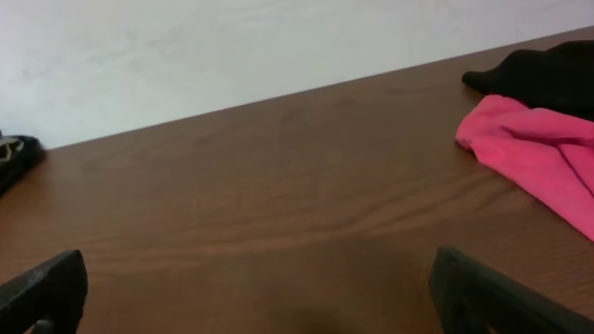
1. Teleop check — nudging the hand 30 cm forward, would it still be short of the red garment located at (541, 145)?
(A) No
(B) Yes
(A)
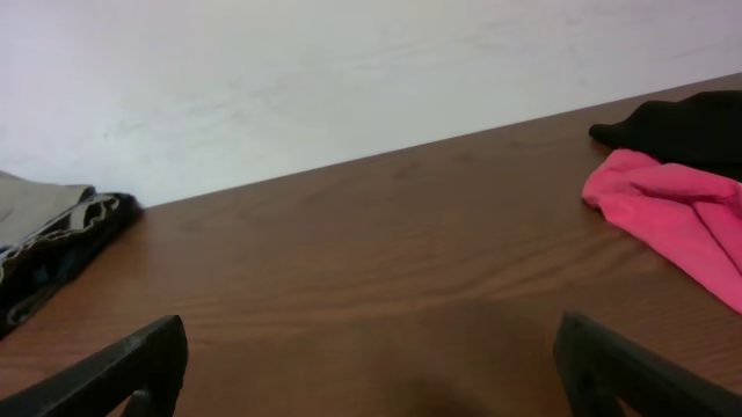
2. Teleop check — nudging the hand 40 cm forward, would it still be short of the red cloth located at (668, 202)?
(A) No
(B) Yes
(A)
